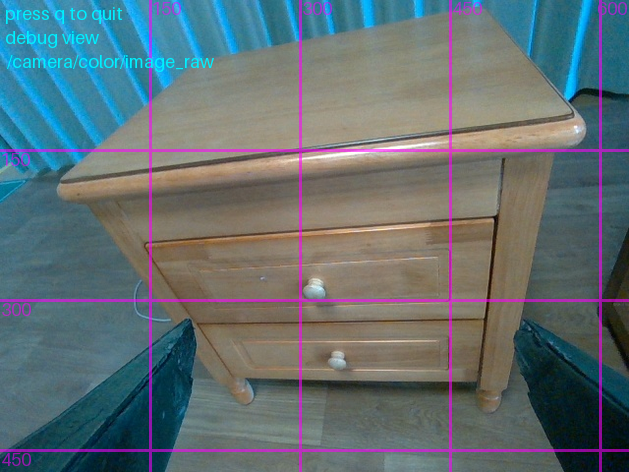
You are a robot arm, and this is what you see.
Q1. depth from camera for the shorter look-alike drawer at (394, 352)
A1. 20.5 inches

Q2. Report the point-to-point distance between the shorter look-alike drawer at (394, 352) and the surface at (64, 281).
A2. 41.7 inches

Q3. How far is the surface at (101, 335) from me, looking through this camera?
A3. 37.0 inches

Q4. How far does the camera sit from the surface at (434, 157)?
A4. 12.2 inches

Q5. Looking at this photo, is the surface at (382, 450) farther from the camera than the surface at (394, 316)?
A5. yes

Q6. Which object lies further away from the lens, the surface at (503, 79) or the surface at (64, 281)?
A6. the surface at (64, 281)

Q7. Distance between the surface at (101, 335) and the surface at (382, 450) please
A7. 28.1 inches

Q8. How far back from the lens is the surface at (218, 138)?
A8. 15.5 inches

